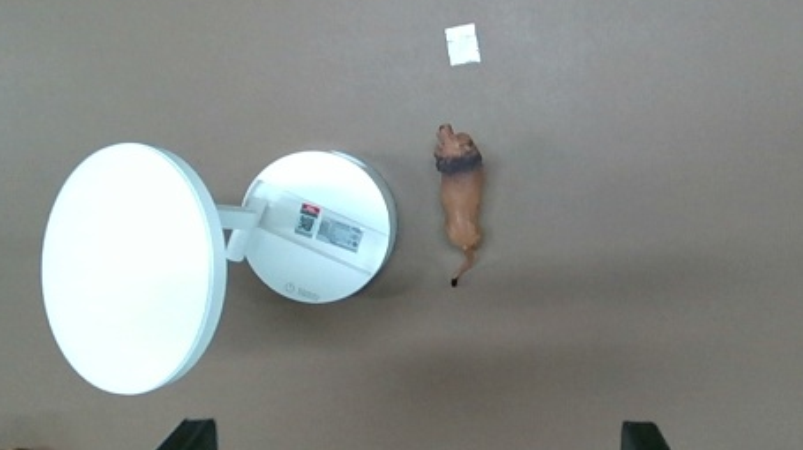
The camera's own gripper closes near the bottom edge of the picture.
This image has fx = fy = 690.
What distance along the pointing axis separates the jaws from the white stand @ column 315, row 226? 36.5 centimeters
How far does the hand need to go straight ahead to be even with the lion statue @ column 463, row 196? 32.9 centimeters
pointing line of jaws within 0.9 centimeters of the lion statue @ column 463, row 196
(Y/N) N
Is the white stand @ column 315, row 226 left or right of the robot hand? left
